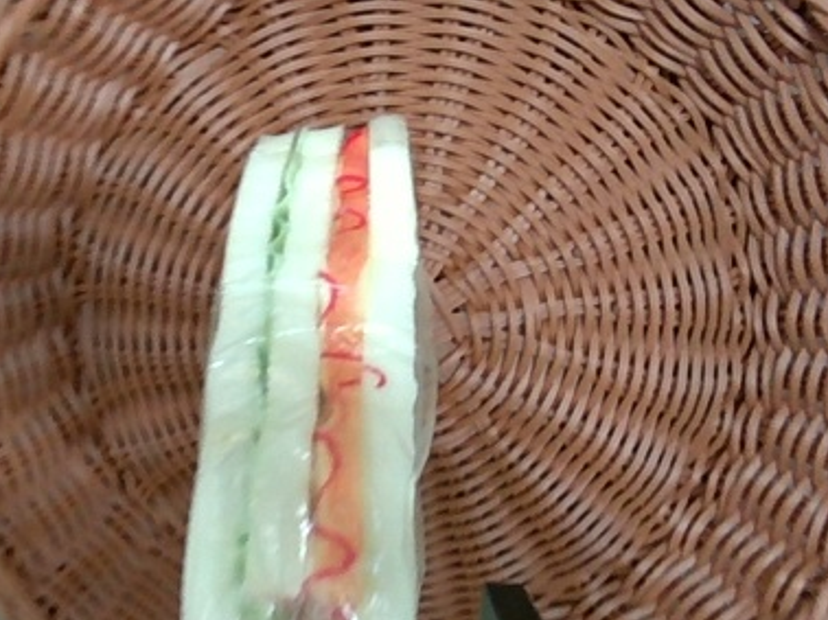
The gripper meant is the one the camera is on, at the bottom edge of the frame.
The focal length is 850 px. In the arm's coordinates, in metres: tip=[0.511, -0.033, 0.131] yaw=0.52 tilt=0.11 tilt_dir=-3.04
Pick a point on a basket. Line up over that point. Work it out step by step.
Basket: pixel (645, 226)
Spot straight below the gripper: (244, 574)
Gap right in the image ≈ 0.106 m
Gap up in the image ≈ 0.069 m
Image right, in the arm's axes = (cos(yaw), sin(yaw)) = (cos(0.52), sin(0.52)) = (0.868, 0.497)
Image up, in the arm's axes = (-sin(yaw), cos(yaw)) = (-0.497, 0.868)
Move = gap right * image right + gap up * image up = 0.106 * (0.868, 0.497) + 0.069 * (-0.497, 0.868) = (0.058, 0.113) m
Goal = tip + move = (0.511, -0.033) + (0.058, 0.113) = (0.569, 0.080) m
Length of the move = sqrt(0.058^2 + 0.113^2) = 0.127 m
Lined up already (within 0.02 m)? 0.127 >= 0.02, so no
